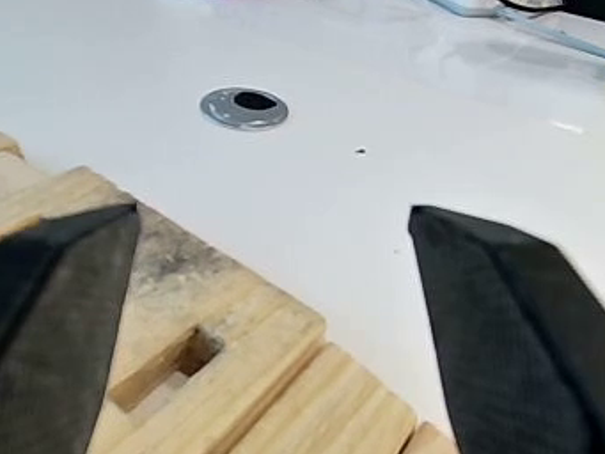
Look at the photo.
* **the point at column 325, row 261 distance from lens:** 24.2cm
* **depth of the point at column 368, row 188:** 29.4cm
* **the point at column 274, row 387 distance to camera:** 16.2cm
* **line length the point at column 213, row 291 to the point at column 325, row 261:** 7.1cm
* **depth difference (the point at column 39, row 23 farther than the point at column 68, row 442):** 34.6cm
